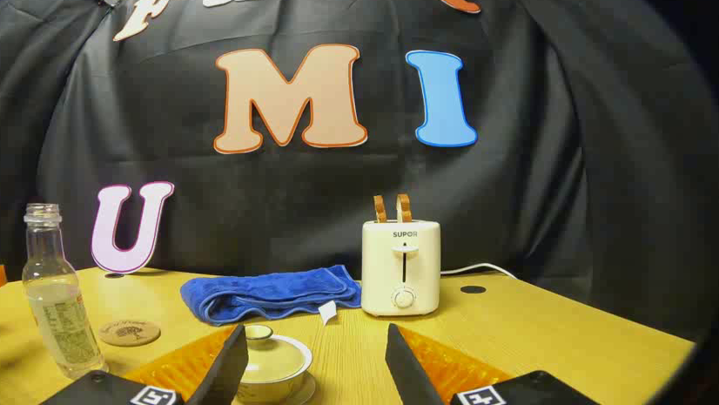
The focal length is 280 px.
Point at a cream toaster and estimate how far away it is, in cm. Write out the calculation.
Location: (401, 266)
Endpoints: (361, 256), (440, 256)
Span in pixels = 440 − 361 = 79 px
Actual span ≈ 13.3 cm
Depth = focal length × actual span / span in pixels = 280 × 13.3 / 79 = 47.1 cm
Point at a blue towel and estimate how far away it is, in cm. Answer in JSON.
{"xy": [269, 292], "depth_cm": 50.8}
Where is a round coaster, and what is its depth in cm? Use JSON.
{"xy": [130, 332], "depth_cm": 30.2}
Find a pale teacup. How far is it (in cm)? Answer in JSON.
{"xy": [272, 368], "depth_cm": 18.5}
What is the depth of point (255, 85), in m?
0.64
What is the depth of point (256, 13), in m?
0.65
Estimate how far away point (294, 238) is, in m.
0.73
